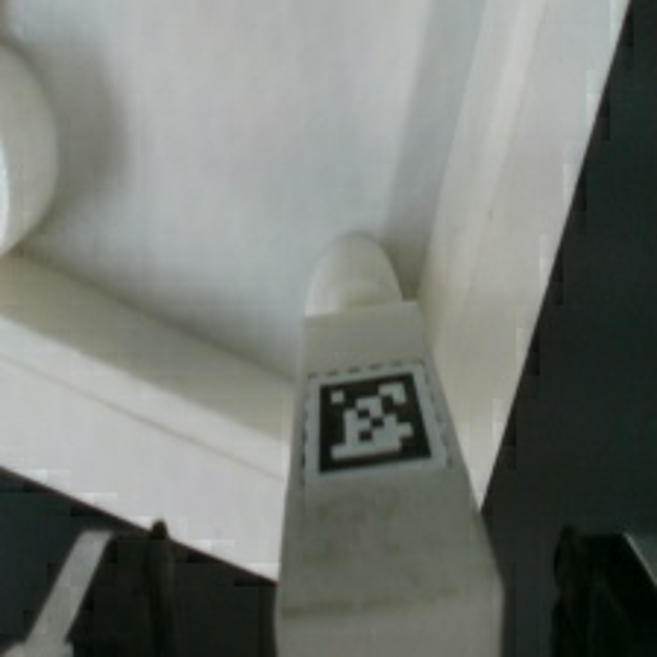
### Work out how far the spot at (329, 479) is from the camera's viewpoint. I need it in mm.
79 mm.

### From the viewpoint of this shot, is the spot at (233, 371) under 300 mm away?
Yes.

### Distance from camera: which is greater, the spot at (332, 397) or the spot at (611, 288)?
The spot at (611, 288).

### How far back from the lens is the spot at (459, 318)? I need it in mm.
131 mm.

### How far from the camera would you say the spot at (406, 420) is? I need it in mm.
88 mm.

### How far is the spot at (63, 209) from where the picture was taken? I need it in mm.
146 mm.

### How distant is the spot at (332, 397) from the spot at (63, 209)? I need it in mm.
103 mm.

